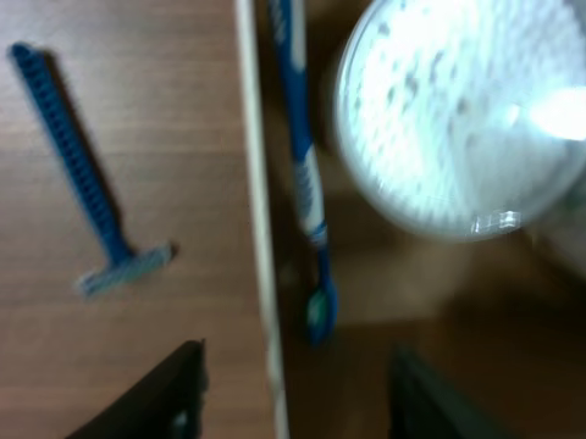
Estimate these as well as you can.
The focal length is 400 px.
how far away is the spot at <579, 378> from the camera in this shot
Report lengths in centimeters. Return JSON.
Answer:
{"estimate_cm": 16.2}
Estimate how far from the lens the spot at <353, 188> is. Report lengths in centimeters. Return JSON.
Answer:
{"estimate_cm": 20.1}
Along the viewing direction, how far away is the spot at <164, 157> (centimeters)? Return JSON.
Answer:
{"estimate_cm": 19.4}
